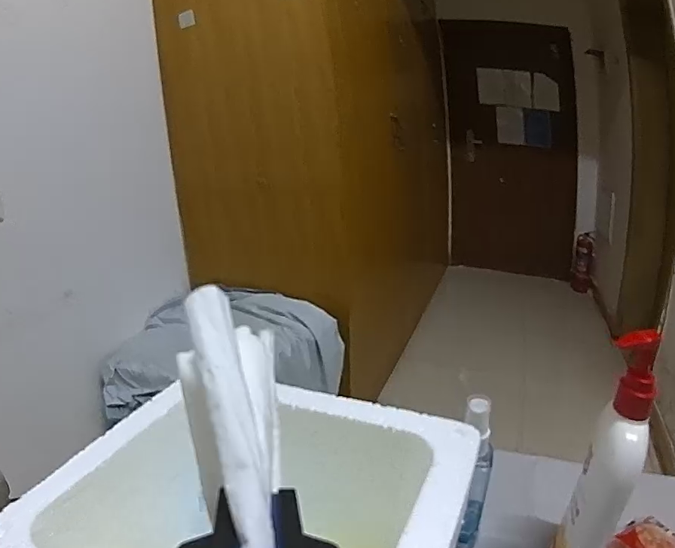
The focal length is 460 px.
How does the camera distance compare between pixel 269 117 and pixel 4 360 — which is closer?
pixel 4 360

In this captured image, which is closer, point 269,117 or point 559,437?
point 269,117

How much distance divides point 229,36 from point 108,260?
789 mm

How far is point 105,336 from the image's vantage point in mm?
1222

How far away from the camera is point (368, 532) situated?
236 millimetres

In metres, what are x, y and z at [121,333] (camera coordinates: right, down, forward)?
(-0.651, 0.162, 1.285)

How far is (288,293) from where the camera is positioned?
1488 mm

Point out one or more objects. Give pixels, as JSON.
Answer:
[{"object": "small blue spray bottle", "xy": [481, 474]}]

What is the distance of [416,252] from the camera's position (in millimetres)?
2477

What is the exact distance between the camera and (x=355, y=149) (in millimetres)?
1433

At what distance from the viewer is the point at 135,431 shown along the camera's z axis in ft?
0.697

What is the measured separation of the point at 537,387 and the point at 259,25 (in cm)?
184.7

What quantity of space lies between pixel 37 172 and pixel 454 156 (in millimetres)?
3185

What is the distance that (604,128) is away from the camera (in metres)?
2.856

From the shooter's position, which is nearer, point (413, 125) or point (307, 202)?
point (307, 202)

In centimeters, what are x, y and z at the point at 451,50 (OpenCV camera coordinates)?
(96.4, -182.7, 334.5)

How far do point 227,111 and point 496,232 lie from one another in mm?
2791

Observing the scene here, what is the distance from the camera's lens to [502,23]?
312.3 centimetres
